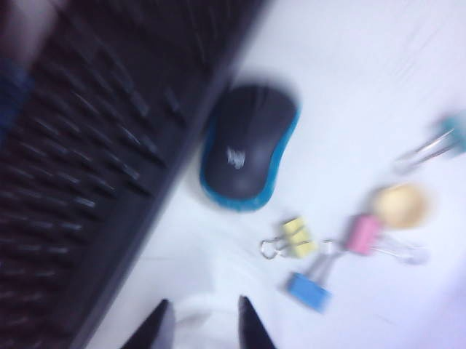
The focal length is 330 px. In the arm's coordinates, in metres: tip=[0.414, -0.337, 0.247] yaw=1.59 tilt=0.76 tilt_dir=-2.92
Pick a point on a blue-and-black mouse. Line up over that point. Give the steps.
Blue-and-black mouse: at (255, 118)
Spot straight below the gripper: (264, 276)
Error right in the image ≈ -0.002 m
Error up in the image ≈ 0.103 m
Image right, in the arm's axes = (cos(yaw), sin(yaw)) = (cos(1.59), sin(1.59)) = (-0.019, 1.000)
Image up, in the arm's axes = (-sin(yaw), cos(yaw)) = (-1.000, -0.019)
Move = error right × image right + error up × image up = -0.002 × (-0.019, 1.000) + 0.103 × (-1.000, -0.019) = (-0.103, -0.004) m
Target = tip + move = (0.414, -0.337) + (-0.103, -0.004) = (0.311, -0.341) m
Length of the move = √((-0.103)² + (-0.004)²) = 0.103 m
Lined up before the move (within 0.02 m)? 0.103 ≥ 0.02, so no
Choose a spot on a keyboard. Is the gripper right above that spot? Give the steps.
Keyboard: at (129, 74)
Spot straight below the gripper: (264, 276)
Error right in the image ≈ -0.092 m
Error up in the image ≈ 0.139 m
Image right, in the arm's axes = (cos(yaw), sin(yaw)) = (cos(1.59), sin(1.59)) = (-0.019, 1.000)
Image up, in the arm's axes = (-sin(yaw), cos(yaw)) = (-1.000, -0.019)
Move = error right × image right + error up × image up = -0.092 × (-0.019, 1.000) + 0.139 × (-1.000, -0.019) = (-0.137, -0.095) m
Target = tip + move = (0.414, -0.337) + (-0.137, -0.095) = (0.277, -0.432) m
Length of the move = √((-0.137)² + (-0.095)²) = 0.167 m
Lined up (within 0.02 m)? 0.167 ≥ 0.02, so no
